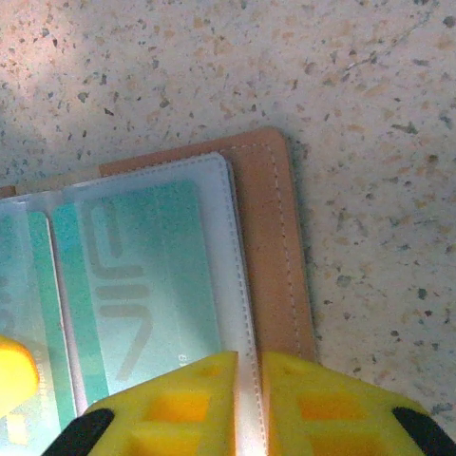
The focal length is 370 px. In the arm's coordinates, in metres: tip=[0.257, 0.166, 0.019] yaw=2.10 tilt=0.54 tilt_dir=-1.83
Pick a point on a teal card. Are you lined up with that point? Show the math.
Teal card: pixel (132, 247)
Spot straight below the gripper: (254, 365)
Gap right in the image ≈ -0.036 m
Gap up in the image ≈ 0.029 m
Image right, in the arm's axes = (cos(yaw), sin(yaw)) = (cos(2.10), sin(2.10)) = (-0.505, 0.863)
Image up, in the arm's axes = (-sin(yaw), cos(yaw)) = (-0.863, -0.505)
Move = gap right × image right + gap up × image up = -0.036 × (-0.505, 0.863) + 0.029 × (-0.863, -0.505) = (-0.007, -0.046) m
New position = tip + move = (0.257, 0.166) + (-0.007, -0.046) = (0.250, 0.120) m
Length of the move = √((-0.007)² + (-0.046)²) = 0.047 m
Lined up (within 0.02 m)? 0.047 ≥ 0.02, so no
